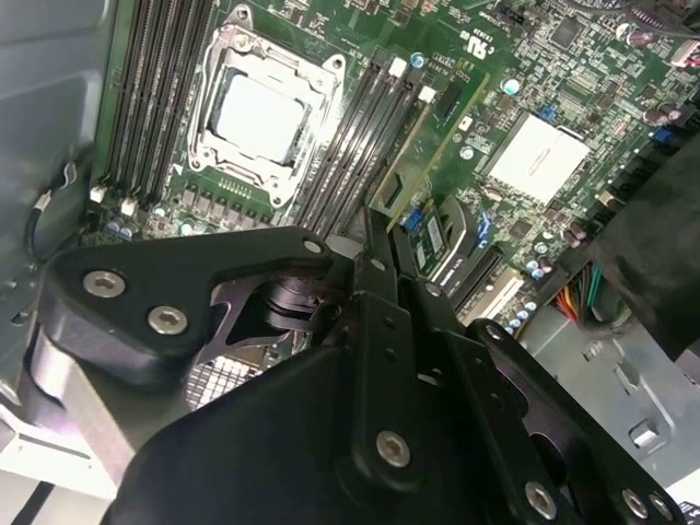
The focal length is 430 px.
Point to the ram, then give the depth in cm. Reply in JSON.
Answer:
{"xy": [438, 137], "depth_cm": 26.2}

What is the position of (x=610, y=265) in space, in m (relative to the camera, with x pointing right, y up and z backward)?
(0.151, -0.003, -0.246)

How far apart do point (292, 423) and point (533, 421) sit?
0.063 meters

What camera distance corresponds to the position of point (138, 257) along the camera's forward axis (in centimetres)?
8.0

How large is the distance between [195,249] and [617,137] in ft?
0.868

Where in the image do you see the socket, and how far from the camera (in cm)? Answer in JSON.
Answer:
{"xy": [263, 115], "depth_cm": 25.3}

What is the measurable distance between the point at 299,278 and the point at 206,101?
18.6 cm

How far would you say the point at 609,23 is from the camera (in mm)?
225

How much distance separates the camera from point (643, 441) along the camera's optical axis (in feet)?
0.709

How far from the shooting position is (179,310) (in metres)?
0.074

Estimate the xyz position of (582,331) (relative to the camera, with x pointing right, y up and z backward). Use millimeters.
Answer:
(153, -47, -281)

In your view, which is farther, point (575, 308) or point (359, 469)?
point (575, 308)

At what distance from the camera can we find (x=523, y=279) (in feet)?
1.005

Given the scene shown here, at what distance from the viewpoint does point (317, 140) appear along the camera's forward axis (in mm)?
263

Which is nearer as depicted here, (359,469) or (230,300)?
(359,469)

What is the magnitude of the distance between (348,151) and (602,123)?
0.151m

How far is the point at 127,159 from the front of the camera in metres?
0.275

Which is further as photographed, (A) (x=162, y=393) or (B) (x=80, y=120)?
(B) (x=80, y=120)

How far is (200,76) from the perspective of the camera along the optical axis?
248 mm
